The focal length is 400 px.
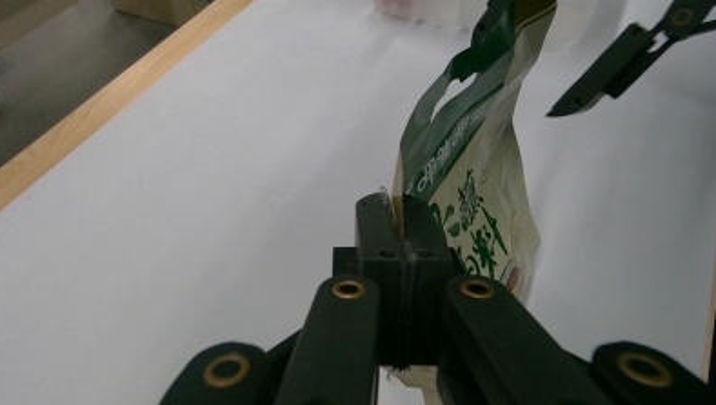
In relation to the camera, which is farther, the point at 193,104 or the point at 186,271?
the point at 193,104

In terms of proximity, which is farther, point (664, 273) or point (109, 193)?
point (109, 193)

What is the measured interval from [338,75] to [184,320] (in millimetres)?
257

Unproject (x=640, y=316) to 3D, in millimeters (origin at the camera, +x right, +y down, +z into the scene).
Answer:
(162, 66, 229)

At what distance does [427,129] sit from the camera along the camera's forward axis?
0.12 meters

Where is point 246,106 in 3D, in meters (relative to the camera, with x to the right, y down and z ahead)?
(-0.107, -0.092, 0.373)

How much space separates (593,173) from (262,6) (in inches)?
15.98

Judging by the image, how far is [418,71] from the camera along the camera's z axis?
373 millimetres

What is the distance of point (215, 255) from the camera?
28.3 centimetres

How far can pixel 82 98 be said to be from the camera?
1.43 metres

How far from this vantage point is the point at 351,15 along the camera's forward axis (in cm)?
44.1

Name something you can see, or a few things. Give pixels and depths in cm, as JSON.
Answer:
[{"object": "pouch", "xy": [469, 180], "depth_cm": 15.4}]

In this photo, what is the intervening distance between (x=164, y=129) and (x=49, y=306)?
0.574 ft

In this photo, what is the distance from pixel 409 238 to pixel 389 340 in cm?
2.2

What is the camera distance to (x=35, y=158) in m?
0.39

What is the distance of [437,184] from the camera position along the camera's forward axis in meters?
0.13

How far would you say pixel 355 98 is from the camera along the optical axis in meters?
0.36

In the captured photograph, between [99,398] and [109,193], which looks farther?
[109,193]
